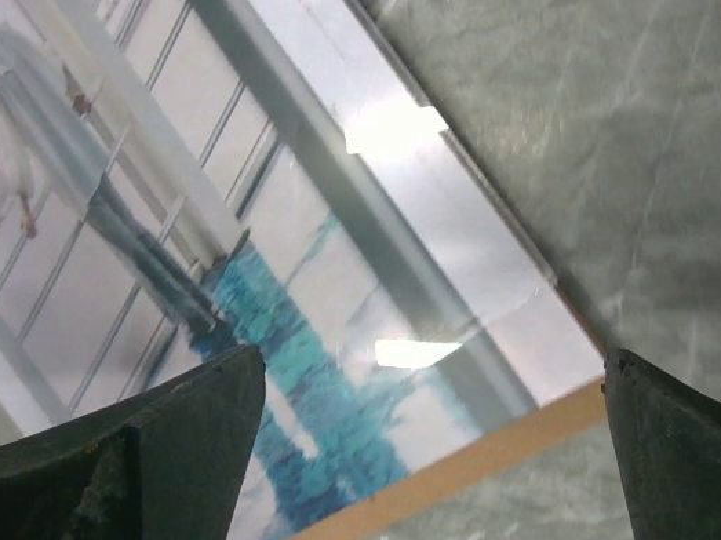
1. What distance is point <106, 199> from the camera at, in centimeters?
26.2 cm
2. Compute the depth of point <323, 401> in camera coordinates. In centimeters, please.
22.9 cm
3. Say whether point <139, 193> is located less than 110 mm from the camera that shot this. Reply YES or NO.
NO
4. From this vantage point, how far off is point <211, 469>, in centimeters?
12.2 cm
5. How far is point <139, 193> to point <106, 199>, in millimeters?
20 mm
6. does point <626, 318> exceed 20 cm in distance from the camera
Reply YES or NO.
NO
